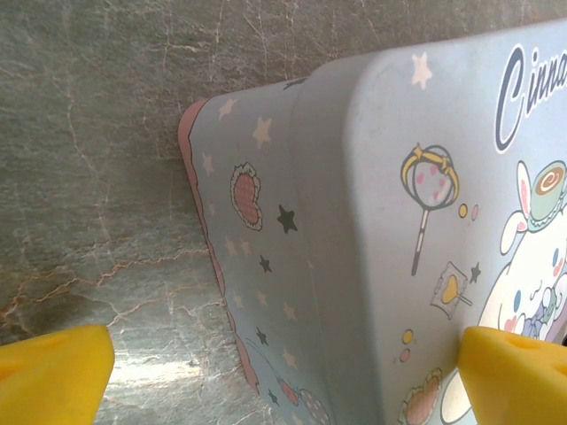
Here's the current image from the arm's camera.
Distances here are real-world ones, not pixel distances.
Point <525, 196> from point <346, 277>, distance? 66mm
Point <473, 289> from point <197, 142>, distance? 85mm
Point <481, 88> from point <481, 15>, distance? 188mm
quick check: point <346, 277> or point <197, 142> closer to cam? point <346, 277>
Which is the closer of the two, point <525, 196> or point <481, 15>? point <525, 196>
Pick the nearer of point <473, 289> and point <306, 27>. point <473, 289>
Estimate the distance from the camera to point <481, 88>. 74mm
